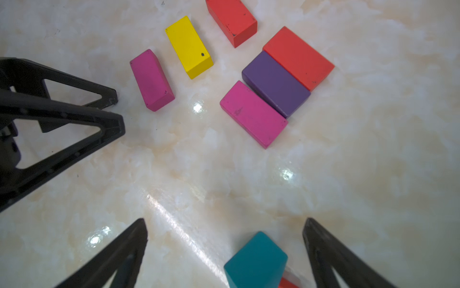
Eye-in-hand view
**How far forward of the tool tip is the magenta brick @ x=149, y=74, along the tool axis in inches? Reply in plain English.**
Approximately 4.8 inches.

**Shift needed to aim at the magenta brick @ x=149, y=74, excluding any forward motion in inches? Reply in plain English.**
I'd say 3.3 inches to the left and 2.7 inches up.

**up or down, tool frame, gripper line to the teal block @ x=254, y=269, how far
[inches] Reply in plain English.**
Shift 1.7 inches down to line up.

**What direction, left or right, puts the gripper in line with the teal block @ x=254, y=269? Reply in plain English.**
Confirmed: right.

